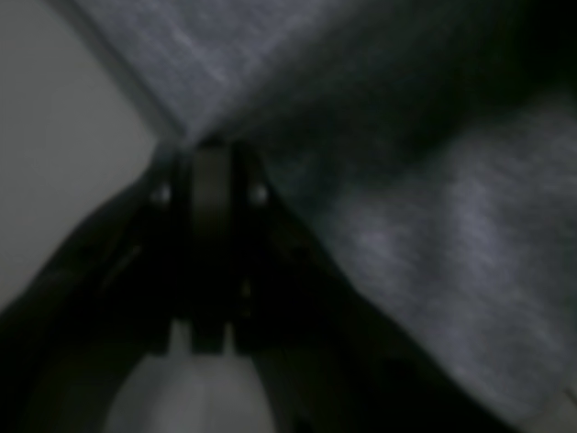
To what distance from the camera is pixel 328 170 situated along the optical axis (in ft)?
0.472

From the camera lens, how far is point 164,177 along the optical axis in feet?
0.308

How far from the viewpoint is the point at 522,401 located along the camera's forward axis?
13.8cm

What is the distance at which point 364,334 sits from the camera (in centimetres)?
6.8

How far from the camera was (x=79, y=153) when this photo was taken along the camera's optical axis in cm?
16.6

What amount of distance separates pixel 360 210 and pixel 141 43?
0.091 m

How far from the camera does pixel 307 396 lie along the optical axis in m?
0.073

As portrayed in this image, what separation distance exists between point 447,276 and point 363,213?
1.05 inches

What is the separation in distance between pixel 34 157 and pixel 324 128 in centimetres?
10.5

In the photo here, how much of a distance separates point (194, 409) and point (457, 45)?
13.3 cm

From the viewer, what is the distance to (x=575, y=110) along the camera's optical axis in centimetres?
14.3

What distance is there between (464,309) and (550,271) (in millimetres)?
23

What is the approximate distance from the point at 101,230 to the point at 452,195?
98 millimetres

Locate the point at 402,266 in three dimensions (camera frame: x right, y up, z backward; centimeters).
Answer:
(3.0, -1.3, -14.2)

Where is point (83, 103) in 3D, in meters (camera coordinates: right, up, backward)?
(-0.072, 0.040, -0.166)

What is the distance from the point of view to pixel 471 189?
0.144m

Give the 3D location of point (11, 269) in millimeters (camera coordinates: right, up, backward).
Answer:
(-102, -20, -170)

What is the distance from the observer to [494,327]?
0.139 meters
